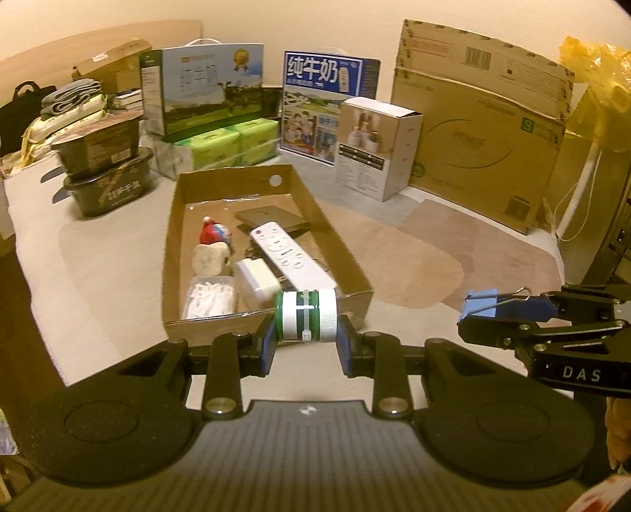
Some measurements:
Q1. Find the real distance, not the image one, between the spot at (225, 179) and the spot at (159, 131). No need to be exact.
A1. 20 cm.

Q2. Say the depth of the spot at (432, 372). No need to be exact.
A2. 8 cm.

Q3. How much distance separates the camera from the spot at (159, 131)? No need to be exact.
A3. 52 cm.

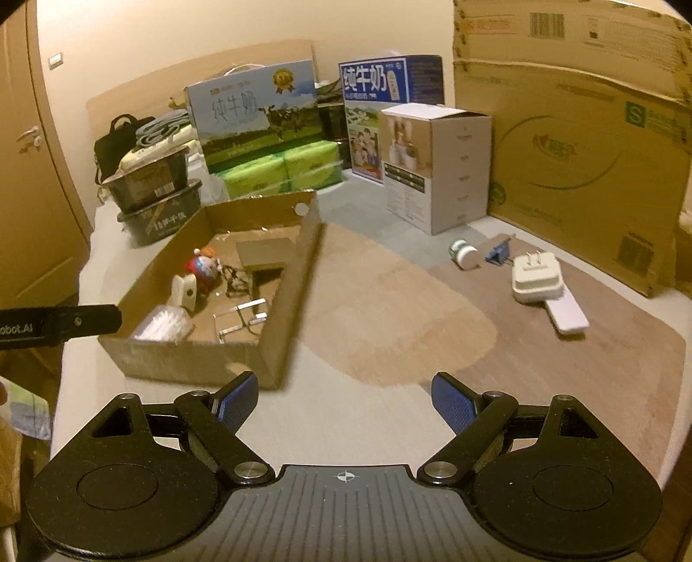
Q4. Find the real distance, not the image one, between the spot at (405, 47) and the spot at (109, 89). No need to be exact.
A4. 144 cm.

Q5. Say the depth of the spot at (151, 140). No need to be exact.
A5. 97 cm.

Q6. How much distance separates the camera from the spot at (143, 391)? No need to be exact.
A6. 30 cm.

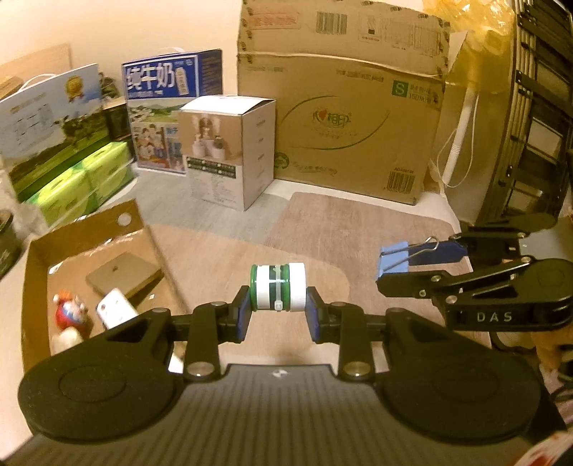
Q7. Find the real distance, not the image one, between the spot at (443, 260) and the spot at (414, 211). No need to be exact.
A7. 36 cm.

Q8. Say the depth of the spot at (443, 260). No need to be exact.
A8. 19 cm.

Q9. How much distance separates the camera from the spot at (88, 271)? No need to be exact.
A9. 34 cm.

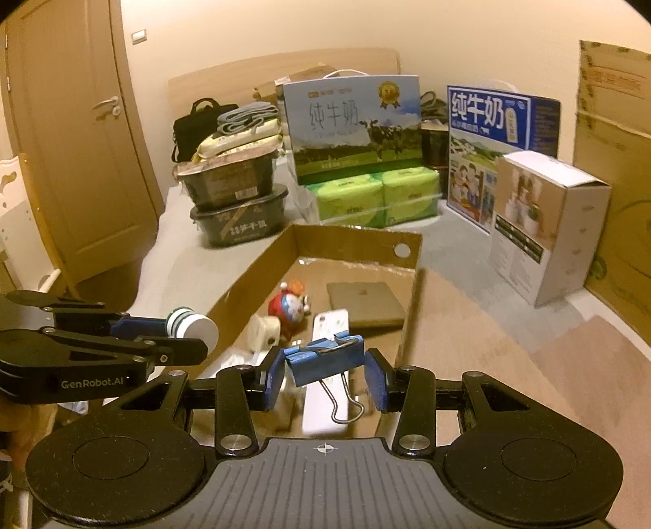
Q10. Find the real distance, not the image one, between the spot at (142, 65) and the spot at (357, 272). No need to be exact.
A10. 161 cm.

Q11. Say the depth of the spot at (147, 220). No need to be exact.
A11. 155 cm.

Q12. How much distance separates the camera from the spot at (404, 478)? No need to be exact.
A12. 5 cm.

